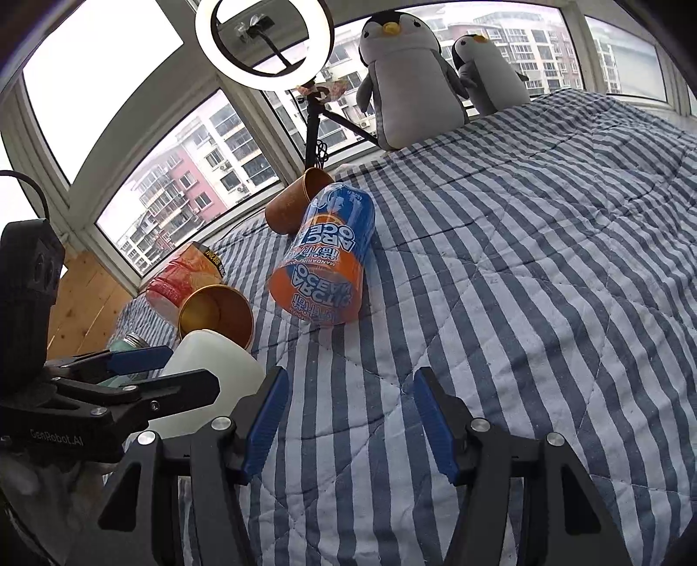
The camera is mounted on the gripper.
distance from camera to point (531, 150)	24.6 centimeters
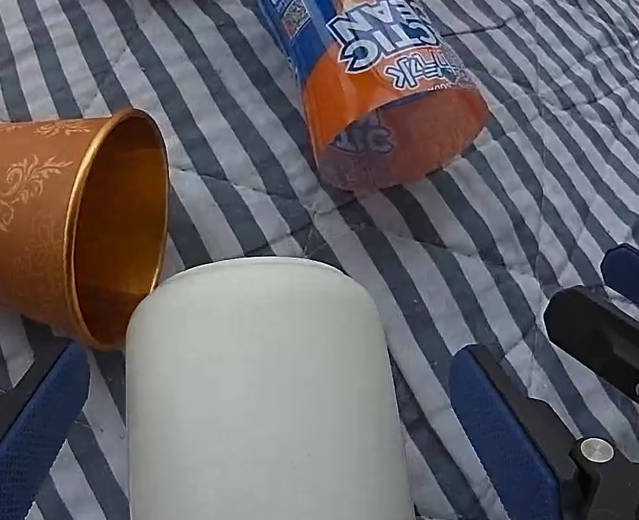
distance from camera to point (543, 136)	22.4 centimeters
